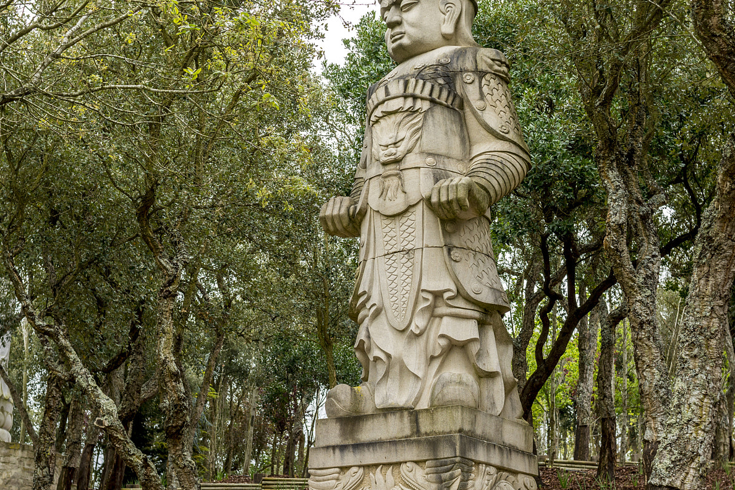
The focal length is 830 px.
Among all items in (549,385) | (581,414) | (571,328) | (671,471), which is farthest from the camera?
(549,385)

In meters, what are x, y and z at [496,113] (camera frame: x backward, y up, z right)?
(-7.53, 1.18, 1.16)

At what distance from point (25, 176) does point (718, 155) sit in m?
11.4

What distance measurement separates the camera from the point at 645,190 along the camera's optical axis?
14.8 metres

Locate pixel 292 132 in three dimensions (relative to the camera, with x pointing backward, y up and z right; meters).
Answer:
(-13.36, 1.81, -1.21)

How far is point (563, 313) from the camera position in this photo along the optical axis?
2623 cm

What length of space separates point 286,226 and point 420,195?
8.96 meters

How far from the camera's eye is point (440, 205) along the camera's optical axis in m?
6.94

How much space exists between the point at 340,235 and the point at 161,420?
21555 millimetres

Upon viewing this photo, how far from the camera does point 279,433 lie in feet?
121

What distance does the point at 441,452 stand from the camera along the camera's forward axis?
6213mm

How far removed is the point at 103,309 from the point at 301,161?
6.49 metres

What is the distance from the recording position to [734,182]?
6.15m

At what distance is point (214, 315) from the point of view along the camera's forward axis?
18.9 meters

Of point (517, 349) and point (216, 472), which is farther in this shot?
point (216, 472)

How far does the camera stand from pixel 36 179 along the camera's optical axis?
1316cm

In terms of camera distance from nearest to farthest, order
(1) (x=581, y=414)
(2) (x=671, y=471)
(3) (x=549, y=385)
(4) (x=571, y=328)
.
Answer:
(2) (x=671, y=471), (4) (x=571, y=328), (1) (x=581, y=414), (3) (x=549, y=385)

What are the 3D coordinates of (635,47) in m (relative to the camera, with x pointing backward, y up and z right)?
(-9.90, 2.33, 3.16)

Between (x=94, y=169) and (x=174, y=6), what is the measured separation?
569 centimetres

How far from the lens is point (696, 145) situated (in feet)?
49.5

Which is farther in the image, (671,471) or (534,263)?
(534,263)

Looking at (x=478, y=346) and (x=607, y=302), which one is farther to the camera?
(x=607, y=302)

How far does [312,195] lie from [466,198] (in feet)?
29.5
